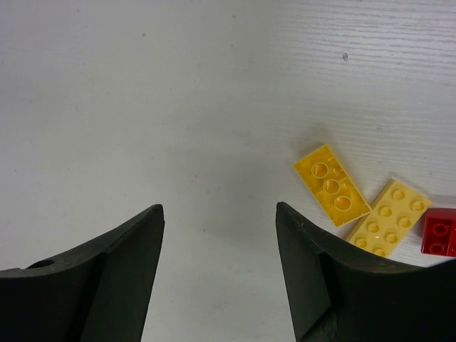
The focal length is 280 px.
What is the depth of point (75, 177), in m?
0.333
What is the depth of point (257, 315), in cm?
30.6
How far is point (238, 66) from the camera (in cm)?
23.5
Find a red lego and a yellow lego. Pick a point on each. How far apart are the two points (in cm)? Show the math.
Red lego: at (439, 236), depth ≈ 20.4 cm
Yellow lego: at (320, 170), depth ≈ 21.7 cm
Difference in the image plane ≈ 9.7 cm
Depth difference = 21.7 - 20.4 = 1.3 cm
Total distance = √(difference in the image plane² + depth difference²) = √(9.7² + 1.3²) = 9.8 cm
